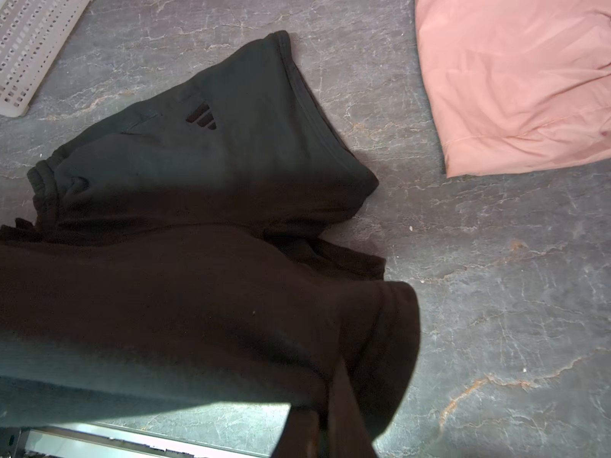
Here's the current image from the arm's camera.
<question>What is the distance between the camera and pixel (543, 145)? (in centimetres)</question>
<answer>That's 29.3 centimetres.</answer>
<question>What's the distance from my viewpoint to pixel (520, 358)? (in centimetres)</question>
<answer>Around 29.1 centimetres.</answer>
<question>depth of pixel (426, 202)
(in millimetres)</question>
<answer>Estimated at 339 millimetres.</answer>
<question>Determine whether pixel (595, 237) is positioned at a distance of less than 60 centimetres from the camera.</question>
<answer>yes</answer>
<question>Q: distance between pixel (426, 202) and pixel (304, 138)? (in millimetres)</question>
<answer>Just about 188 millimetres.</answer>
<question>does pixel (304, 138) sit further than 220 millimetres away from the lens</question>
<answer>yes</answer>
